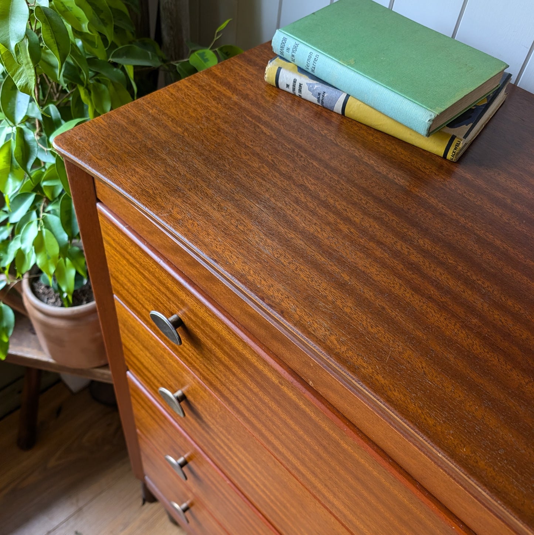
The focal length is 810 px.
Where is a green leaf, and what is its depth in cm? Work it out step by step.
Location: (54, 33)
Edge pixels: (39, 5), (60, 71)
Apparent span = sqrt((60 - 39)**2 + (71 - 5)**2) = 69 px
Real span ~ 7.6 cm
Distance = focal length * real span / apparent span = 810 * 7.6 / 69 = 89.2 cm
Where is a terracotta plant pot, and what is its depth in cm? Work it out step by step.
Location: (67, 330)
Edge pixels: (22, 292), (105, 363)
Apparent span = sqrt((105 - 22)**2 + (363 - 292)**2) = 109 px
Real span ~ 16.7 cm
Distance = focal length * real span / apparent span = 810 * 16.7 / 109 = 124.1 cm
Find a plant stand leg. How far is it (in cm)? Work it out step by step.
Location: (29, 409)
Edge pixels: (25, 448), (33, 369)
Apparent span = sqrt((33 - 25)**2 + (448 - 369)**2) = 79 px
Real span ~ 14.5 cm
Distance = focal length * real span / apparent span = 810 * 14.5 / 79 = 148.7 cm
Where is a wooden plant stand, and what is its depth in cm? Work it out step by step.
Location: (33, 369)
Edge pixels: (25, 316), (32, 446)
Apparent span = sqrt((32 - 25)**2 + (446 - 316)**2) = 130 px
Real span ~ 21.8 cm
Distance = focal length * real span / apparent span = 810 * 21.8 / 130 = 135.8 cm
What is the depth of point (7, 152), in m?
0.990
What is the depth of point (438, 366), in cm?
74.1
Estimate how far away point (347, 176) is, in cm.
86.1
